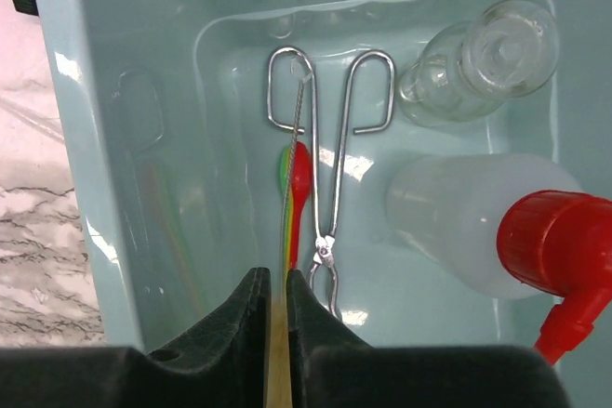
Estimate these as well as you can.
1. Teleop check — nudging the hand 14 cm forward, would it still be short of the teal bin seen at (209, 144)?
No
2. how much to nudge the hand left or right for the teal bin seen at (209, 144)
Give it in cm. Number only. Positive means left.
+3.9
